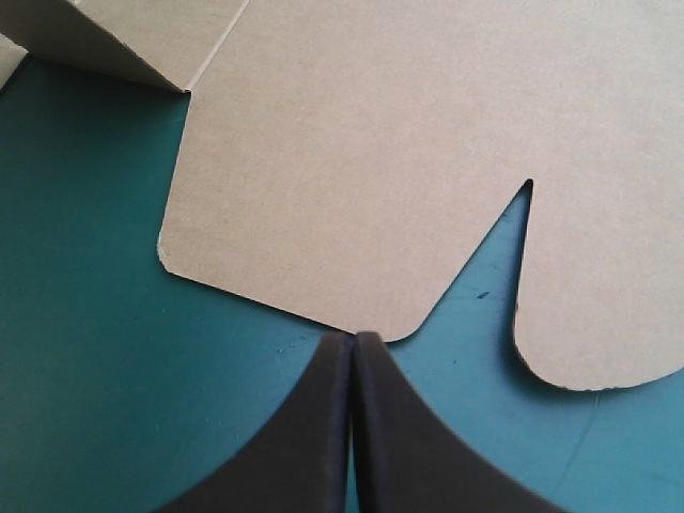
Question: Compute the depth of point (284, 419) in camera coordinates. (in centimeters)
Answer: 8.3 cm

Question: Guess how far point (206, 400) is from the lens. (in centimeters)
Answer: 21.1 cm

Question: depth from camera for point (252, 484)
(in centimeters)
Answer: 6.5 cm

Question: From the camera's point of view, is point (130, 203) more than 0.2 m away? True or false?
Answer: True

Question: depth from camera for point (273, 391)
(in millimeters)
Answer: 212 mm

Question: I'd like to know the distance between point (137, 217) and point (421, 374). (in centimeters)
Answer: 14.8 cm

